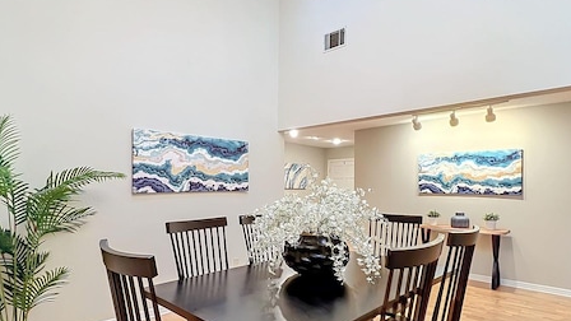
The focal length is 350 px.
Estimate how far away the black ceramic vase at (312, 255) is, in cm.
198.2
